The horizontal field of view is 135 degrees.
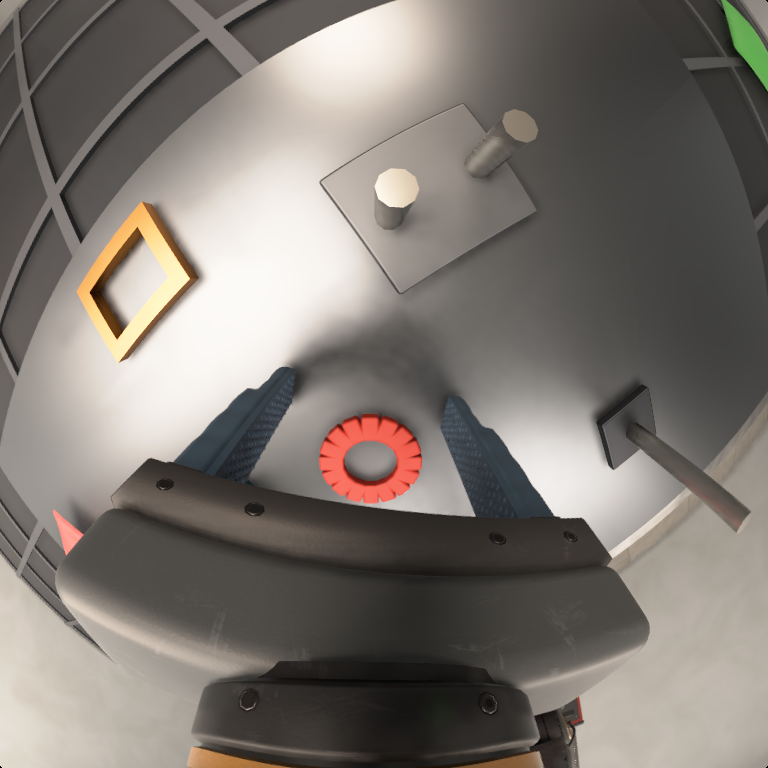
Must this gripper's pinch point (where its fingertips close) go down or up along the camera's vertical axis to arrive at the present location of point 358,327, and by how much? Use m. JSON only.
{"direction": "up", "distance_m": 0.043}

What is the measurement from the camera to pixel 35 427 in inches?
8.22

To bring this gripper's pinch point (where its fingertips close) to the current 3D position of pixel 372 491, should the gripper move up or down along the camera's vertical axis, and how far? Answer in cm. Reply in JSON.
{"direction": "down", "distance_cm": 6.6}

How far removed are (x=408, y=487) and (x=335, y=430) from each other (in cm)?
6.7

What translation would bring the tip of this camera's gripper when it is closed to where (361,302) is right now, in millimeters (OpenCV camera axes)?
(-4, -58, -20)

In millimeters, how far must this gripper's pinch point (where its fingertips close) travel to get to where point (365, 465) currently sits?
50

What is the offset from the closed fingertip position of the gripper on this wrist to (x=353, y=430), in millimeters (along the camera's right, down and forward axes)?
(-10, 20, -2)

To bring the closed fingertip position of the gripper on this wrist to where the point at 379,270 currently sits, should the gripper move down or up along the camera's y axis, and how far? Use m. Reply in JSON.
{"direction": "up", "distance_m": 0.076}

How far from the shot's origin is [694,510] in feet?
4.984

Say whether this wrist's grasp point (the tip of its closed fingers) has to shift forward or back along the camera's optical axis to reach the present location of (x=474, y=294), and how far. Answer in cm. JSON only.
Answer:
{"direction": "back", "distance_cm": 2.0}

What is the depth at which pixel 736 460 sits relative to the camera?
143.5 centimetres

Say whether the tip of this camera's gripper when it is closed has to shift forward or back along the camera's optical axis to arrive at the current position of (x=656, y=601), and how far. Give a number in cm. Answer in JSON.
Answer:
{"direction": "forward", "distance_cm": 105.2}

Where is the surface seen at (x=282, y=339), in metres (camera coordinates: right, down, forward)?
(-0.063, -0.027, 0.193)

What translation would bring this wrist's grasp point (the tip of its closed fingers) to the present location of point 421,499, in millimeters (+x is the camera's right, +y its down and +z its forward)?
(38, 78, 28)

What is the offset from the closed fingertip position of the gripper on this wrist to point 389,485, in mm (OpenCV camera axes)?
(13, 61, 13)

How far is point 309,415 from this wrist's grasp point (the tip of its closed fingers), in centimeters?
4.2

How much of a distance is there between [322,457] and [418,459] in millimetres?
65

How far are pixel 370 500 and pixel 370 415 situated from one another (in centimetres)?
6.6

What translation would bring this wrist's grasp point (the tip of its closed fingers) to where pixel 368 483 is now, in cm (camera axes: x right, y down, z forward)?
(-0.2, 6.1, 1.6)

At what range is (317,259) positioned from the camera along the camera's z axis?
0.179 m
